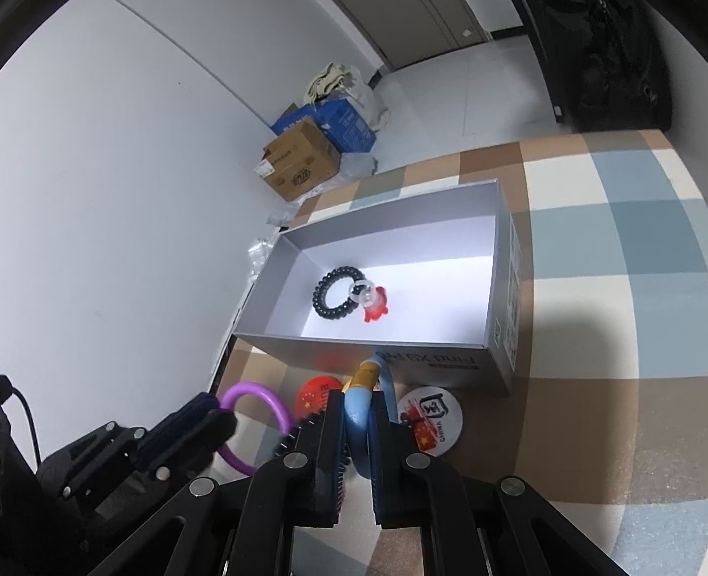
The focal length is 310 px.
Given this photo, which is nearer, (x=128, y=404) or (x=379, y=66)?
(x=128, y=404)

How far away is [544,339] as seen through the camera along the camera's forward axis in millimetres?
145

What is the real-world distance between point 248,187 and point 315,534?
48.38 inches

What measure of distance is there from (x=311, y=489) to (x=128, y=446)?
0.375 ft

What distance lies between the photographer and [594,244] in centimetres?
15.1

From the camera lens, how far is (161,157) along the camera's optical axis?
2.848 ft

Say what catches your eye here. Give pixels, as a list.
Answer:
- checked table [647,322]

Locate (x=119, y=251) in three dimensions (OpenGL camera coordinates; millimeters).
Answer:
(-745, 138, -764)

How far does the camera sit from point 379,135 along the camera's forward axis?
1424 millimetres

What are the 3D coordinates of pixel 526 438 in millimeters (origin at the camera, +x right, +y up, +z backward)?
(87, -73, -122)

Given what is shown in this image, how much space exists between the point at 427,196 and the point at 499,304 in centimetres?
8.4

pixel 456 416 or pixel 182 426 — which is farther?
pixel 456 416

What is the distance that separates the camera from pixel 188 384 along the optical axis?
3.010 ft

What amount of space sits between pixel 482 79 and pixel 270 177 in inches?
47.26

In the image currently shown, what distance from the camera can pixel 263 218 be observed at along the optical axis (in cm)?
121.4

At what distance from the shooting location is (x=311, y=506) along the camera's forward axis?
63 mm

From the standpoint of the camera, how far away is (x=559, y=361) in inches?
5.23
